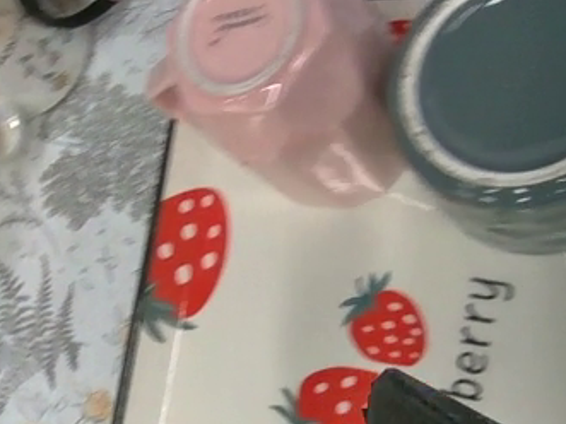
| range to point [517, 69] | 250 millimeters. |
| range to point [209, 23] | 267 millimeters. |
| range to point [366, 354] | 337 millimeters. |
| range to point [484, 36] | 256 millimeters. |
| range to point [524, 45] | 251 millimeters. |
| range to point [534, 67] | 248 millimeters. |
